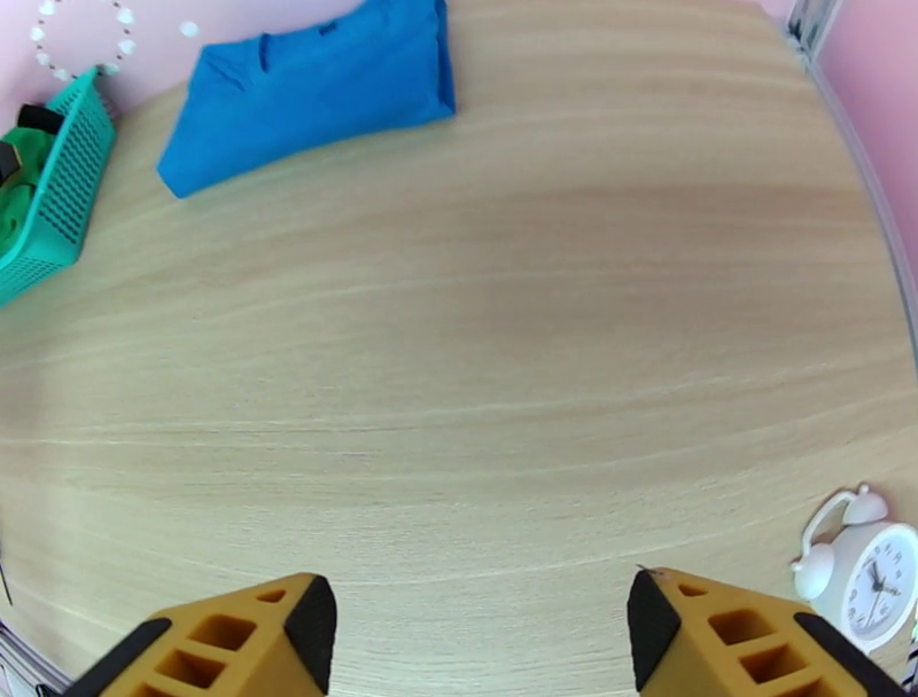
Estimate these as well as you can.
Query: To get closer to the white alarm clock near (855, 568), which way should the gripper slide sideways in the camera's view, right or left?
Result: right
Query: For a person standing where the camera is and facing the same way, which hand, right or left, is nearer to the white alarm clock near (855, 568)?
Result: right
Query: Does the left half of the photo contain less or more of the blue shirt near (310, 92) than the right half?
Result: more
